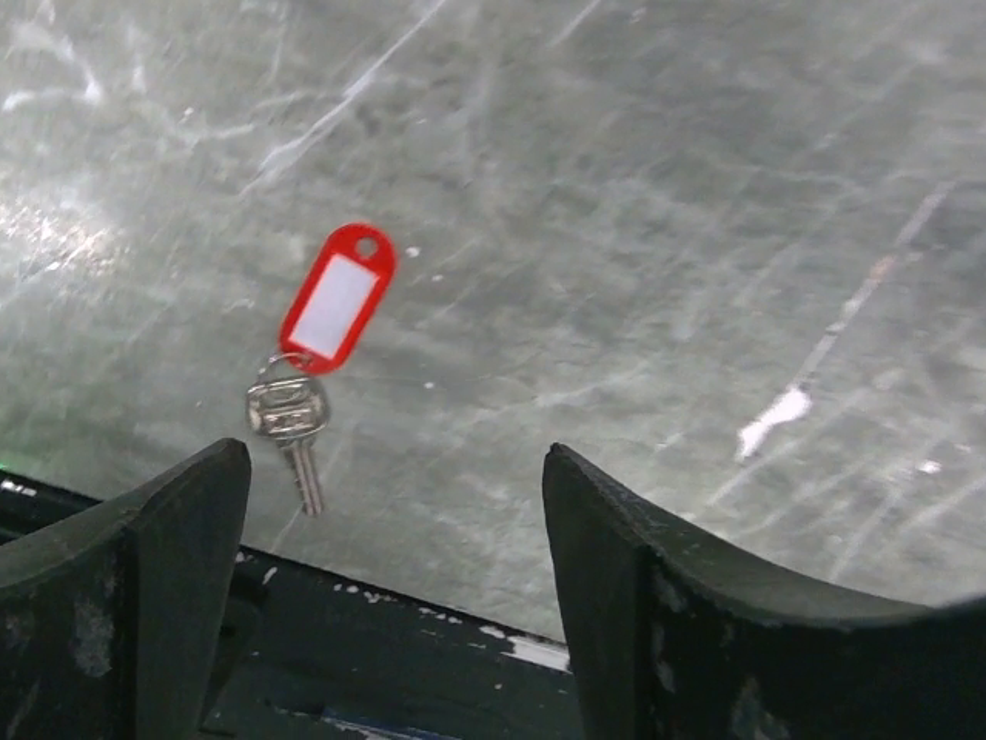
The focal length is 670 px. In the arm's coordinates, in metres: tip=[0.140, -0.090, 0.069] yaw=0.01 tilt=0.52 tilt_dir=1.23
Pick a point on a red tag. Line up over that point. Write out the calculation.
Red tag: at (352, 270)
Going straight down, the gripper lands at: (361, 347)
Error right in the picture ≈ -0.003 m
Error up in the picture ≈ 0.025 m
Picture right, in the arm's axes = (cos(yaw), sin(yaw)) = (cos(0.01), sin(0.01)) = (1.000, 0.010)
Picture up, in the arm's axes = (-sin(yaw), cos(yaw)) = (-0.010, 1.000)
Move = error right × picture right + error up × picture up = -0.003 × (1.000, 0.010) + 0.025 × (-0.010, 1.000) = (-0.003, 0.025) m
Goal = tip + move = (0.140, -0.090) + (-0.003, 0.025) = (0.137, -0.065) m
Distance to move = √((-0.003)² + 0.025²) = 0.025 m
Lined up before the move (within 0.02 m)? 0.025 ≥ 0.02, so no
